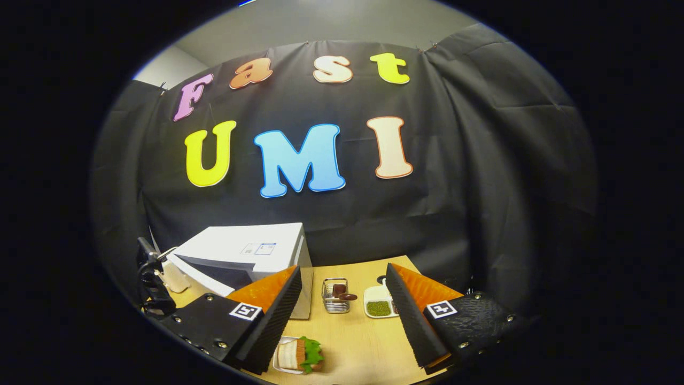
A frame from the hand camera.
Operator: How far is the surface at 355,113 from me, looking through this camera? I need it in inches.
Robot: The depth is 26.0 inches.
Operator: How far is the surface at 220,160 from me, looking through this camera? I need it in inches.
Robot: The depth is 23.1 inches.
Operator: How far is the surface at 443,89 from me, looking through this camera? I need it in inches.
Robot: The depth is 24.2 inches.
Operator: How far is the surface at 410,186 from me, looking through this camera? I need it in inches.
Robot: The depth is 28.0 inches.
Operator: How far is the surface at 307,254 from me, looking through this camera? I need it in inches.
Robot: The depth is 22.3 inches.
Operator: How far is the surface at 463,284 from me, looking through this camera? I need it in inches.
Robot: The depth is 25.7 inches.
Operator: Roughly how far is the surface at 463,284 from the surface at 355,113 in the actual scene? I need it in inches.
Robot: Roughly 45.0 inches in a straight line.
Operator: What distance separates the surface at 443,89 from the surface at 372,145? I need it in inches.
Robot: I get 23.0 inches.
